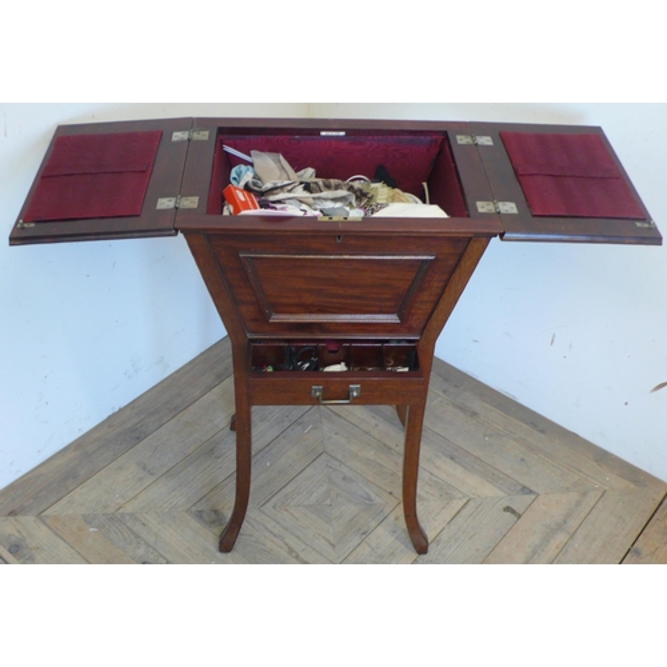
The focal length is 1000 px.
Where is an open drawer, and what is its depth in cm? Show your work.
Pixel: (334, 358)
Opposite edges: (251, 358), (418, 358)
Apparent span = 418 - 251 = 167 px
Physical span ~ 29.9 cm
Distance = focal length * physical span / apparent span = 1000 * 29.9 / 167 = 179.0 cm
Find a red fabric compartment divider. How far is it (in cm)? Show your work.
Pixel: (570, 176)
Opposite edges: (500, 136), (643, 212)
Apparent span = sqrt((643 - 500)**2 + (212 - 136)**2) = 162 px
Physical span ~ 26.2 cm
Distance = focal length * physical span / apparent span = 1000 * 26.2 / 162 = 161.7 cm
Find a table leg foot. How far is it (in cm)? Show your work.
Pixel: (414, 475)
Opposite edges: (412, 404), (418, 552)
Apparent span = sqrt((418 - 412)**2 + (552 - 404)**2) = 148 px
Physical span ~ 26.8 cm
Distance = focal length * physical span / apparent span = 1000 * 26.8 / 148 = 181.1 cm
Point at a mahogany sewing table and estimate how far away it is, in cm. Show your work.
Pixel: (335, 258)
Opposite edges: (15, 242), (660, 242)
Apparent span = 660 - 15 = 645 px
Physical span ~ 104.5 cm
Distance = focal length * physical span / apparent span = 1000 * 104.5 / 645 = 162.0 cm
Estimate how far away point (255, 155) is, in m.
1.699
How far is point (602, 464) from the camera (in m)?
2.100
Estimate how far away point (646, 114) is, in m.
1.742
